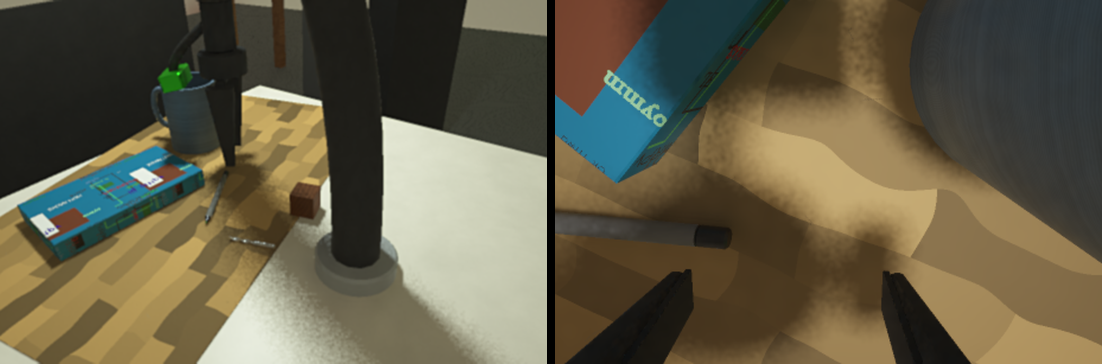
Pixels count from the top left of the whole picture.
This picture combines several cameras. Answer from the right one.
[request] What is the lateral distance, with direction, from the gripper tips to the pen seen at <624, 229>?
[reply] Left 0.06 m.
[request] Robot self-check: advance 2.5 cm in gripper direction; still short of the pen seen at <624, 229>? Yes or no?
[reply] No.
